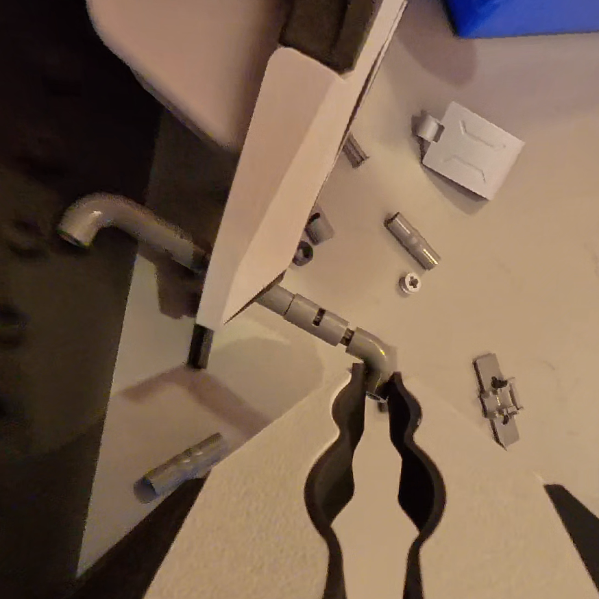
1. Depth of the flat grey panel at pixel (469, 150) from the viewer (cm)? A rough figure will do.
23 cm
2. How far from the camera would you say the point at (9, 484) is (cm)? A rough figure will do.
13 cm
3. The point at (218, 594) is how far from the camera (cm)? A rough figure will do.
7 cm
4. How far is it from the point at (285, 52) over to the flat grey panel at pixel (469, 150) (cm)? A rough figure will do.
13 cm
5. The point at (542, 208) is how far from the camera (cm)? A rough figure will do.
26 cm
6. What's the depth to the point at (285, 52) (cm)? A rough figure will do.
12 cm
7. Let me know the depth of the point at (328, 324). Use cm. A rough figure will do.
15 cm
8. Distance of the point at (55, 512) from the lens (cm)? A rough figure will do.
13 cm
